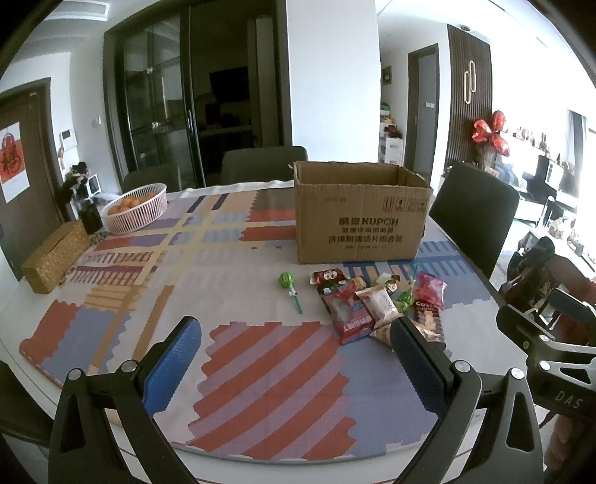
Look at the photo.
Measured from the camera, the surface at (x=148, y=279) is 38.9 centimeters away.
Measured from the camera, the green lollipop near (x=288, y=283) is 35.5 centimeters away.
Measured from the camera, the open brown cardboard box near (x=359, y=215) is 34.8 centimeters away.
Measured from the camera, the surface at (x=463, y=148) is 190.7 centimeters away.
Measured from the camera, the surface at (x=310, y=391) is 22.6 centimeters away.
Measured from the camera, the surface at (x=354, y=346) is 27.3 centimeters away.
